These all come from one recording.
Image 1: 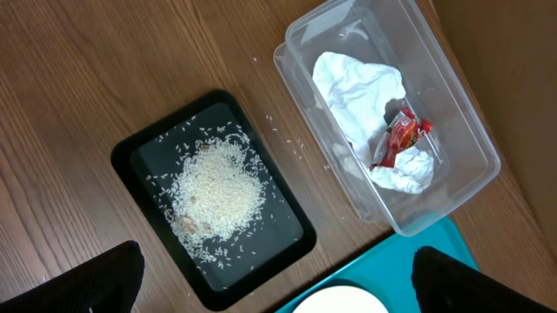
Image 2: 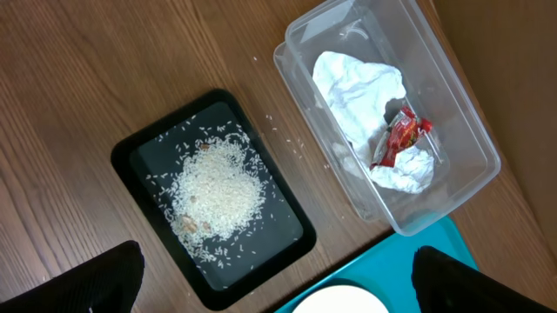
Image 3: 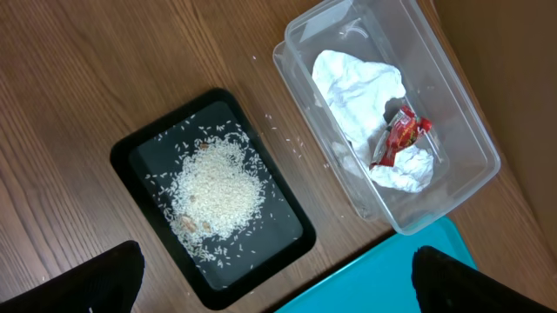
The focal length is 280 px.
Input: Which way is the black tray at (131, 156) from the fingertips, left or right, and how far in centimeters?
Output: Just about 21.5cm left.
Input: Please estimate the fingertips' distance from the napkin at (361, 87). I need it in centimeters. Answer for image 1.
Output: The napkin at (361, 87) is 38.3cm away.
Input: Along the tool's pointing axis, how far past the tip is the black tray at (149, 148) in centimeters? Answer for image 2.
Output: About 30.3cm.
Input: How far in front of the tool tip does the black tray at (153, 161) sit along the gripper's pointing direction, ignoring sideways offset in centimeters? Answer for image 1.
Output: The black tray at (153, 161): 29.6cm.
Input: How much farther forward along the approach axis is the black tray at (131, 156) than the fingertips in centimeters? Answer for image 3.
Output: About 29.3cm along the axis.
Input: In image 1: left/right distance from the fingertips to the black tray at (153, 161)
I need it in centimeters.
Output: For the black tray at (153, 161): 18.4cm left.
